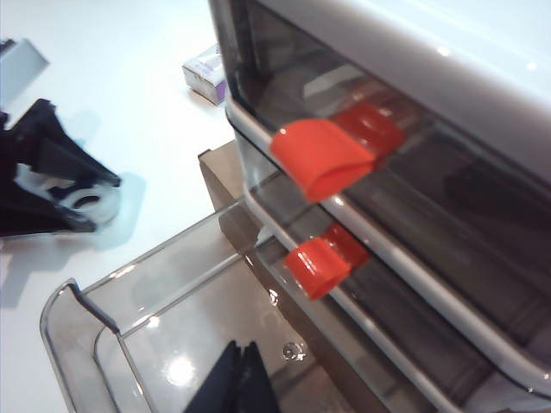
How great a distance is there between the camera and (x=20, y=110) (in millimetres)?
433

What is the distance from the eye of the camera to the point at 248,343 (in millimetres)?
276

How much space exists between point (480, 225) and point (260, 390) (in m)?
0.053

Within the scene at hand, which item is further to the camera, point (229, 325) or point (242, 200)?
point (229, 325)

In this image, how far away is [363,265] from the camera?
0.123 m

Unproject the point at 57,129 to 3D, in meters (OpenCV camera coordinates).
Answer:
(-0.186, -0.066, 0.338)

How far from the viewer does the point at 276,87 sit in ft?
0.330

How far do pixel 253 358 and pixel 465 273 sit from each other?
0.049m

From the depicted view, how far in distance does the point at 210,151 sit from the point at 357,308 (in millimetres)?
162

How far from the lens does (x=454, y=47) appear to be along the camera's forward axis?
0.176ft

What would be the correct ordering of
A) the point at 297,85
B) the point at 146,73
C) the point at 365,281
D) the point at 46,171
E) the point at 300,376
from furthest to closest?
the point at 146,73
the point at 46,171
the point at 300,376
the point at 365,281
the point at 297,85

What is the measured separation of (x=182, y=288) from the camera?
0.991 feet

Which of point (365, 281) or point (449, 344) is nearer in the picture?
point (449, 344)

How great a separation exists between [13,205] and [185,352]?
16.2 cm

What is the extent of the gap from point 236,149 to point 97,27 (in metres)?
0.387

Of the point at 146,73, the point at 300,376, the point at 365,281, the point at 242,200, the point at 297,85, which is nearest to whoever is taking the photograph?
the point at 297,85

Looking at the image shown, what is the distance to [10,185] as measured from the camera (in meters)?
0.297

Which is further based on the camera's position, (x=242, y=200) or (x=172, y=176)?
(x=172, y=176)

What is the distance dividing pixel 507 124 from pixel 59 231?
32.2 centimetres

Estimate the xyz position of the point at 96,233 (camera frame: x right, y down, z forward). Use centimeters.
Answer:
(-15.1, 2.3, 33.5)

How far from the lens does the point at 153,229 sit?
1.095 ft

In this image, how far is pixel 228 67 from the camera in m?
0.110

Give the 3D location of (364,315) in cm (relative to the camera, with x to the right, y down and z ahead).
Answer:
(3.0, 3.7, 13.2)
